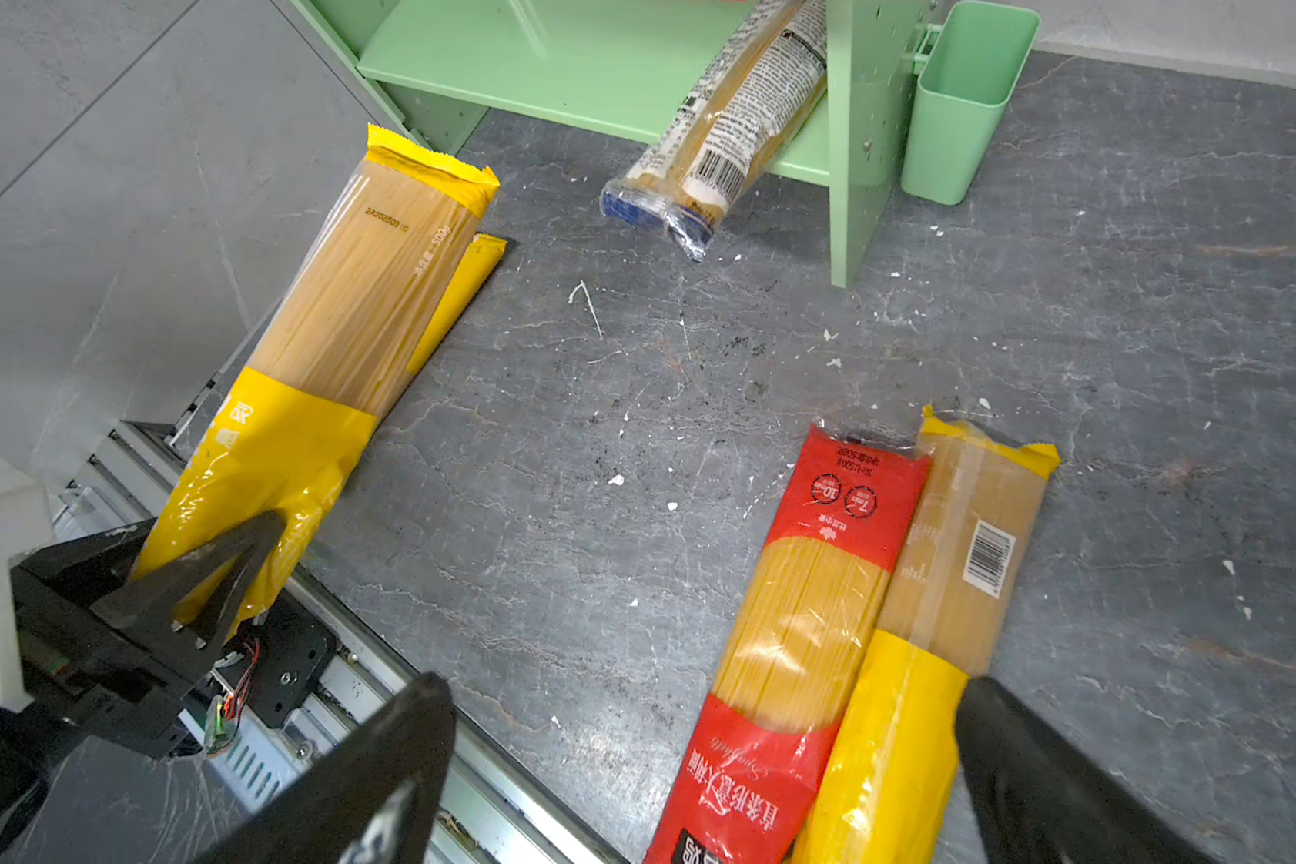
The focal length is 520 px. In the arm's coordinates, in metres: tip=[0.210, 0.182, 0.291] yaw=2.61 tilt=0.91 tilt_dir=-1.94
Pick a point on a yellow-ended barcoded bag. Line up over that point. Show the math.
Yellow-ended barcoded bag: pixel (961, 581)
Where the gripper would land: (795, 669)
Offset right in the image ~ 0.103 m
Offset up in the image ~ 0.047 m
Image right, in the arm's axes = (cos(yaw), sin(yaw)) = (cos(2.61), sin(2.61)) = (-0.862, 0.507)
Image up, in the arm's axes = (-sin(yaw), cos(yaw)) = (-0.507, -0.862)
Move = offset right * image right + offset up * image up = 0.103 * (-0.862, 0.507) + 0.047 * (-0.507, -0.862) = (-0.113, 0.012) m
Target = tip + move = (0.210, 0.182) + (-0.113, 0.012) = (0.097, 0.194) m
Distance to move = sqrt((-0.113)**2 + 0.012**2) = 0.114 m
Lined up to begin with (within 0.02 m)? 0.114 >= 0.02, so no
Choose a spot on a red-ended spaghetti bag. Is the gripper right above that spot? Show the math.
Red-ended spaghetti bag: pixel (808, 620)
Where the gripper would land: (795, 669)
Offset right in the image ~ 0.010 m
Offset up in the image ~ 0.027 m
Image right, in the arm's axes = (cos(yaw), sin(yaw)) = (cos(2.61), sin(2.61)) = (-0.862, 0.507)
Image up, in the arm's axes = (-sin(yaw), cos(yaw)) = (-0.507, -0.862)
Move = offset right * image right + offset up * image up = 0.010 * (-0.862, 0.507) + 0.027 * (-0.507, -0.862) = (-0.022, -0.018) m
Target = tip + move = (0.210, 0.182) + (-0.022, -0.018) = (0.188, 0.164) m
Distance to move = sqrt((-0.022)**2 + (-0.018)**2) = 0.028 m
Lined up (within 0.02 m)? 0.028 >= 0.02, so no
